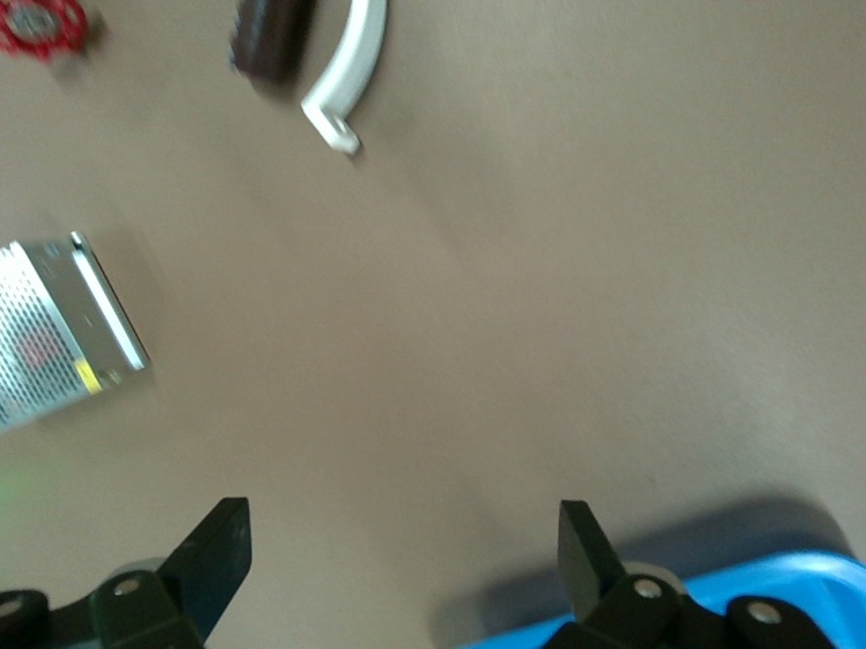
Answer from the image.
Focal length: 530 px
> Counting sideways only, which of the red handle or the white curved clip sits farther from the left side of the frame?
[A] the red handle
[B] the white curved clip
B
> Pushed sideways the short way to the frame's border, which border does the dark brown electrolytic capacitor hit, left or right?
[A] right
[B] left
B
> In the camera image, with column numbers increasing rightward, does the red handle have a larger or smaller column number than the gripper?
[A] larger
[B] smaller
B
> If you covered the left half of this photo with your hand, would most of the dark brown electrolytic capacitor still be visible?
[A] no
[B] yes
A
